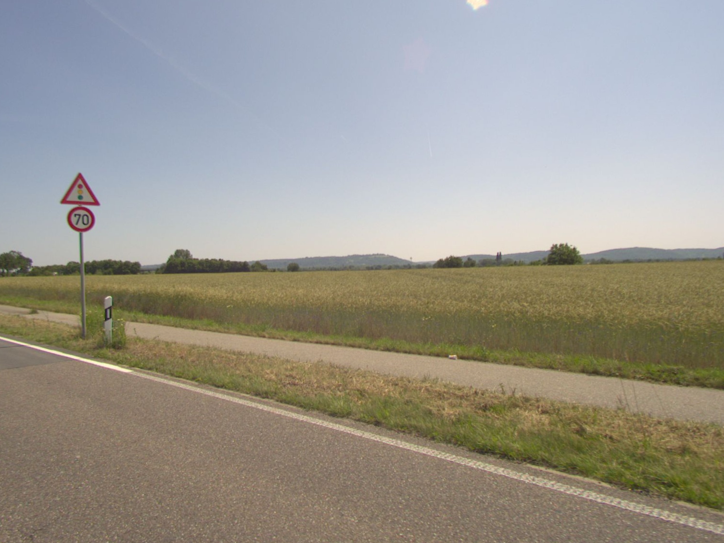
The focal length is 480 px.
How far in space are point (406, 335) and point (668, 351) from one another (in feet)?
19.5

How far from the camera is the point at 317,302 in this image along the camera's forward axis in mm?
16215

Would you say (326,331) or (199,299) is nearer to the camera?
(326,331)

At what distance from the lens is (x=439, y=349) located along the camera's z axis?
1113 centimetres

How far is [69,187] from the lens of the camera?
414 inches

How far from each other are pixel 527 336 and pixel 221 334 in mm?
9004

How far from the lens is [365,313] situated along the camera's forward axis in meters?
14.2

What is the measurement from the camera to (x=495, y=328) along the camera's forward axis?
12048mm

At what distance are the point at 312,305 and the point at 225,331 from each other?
2898 mm

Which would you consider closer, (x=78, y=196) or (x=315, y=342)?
(x=78, y=196)

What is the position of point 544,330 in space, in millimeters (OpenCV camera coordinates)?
(4217, 1323, 11473)

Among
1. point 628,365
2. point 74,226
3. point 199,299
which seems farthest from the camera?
point 199,299

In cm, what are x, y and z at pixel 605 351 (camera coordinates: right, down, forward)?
(501, 161, 1028)

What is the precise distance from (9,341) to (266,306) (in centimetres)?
775

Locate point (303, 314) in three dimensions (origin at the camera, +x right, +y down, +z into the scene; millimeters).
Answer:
(-1976, 1387, 15919)

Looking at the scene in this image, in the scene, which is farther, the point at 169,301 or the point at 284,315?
the point at 169,301

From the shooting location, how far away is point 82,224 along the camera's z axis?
1070cm

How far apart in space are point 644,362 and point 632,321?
1.13 metres

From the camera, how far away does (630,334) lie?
33.8ft

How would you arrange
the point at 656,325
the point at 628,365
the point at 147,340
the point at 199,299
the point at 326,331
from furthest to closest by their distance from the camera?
the point at 199,299, the point at 326,331, the point at 147,340, the point at 656,325, the point at 628,365

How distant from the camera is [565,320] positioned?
1122 cm

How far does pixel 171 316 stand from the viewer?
798 inches

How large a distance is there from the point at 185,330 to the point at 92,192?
21.1 ft
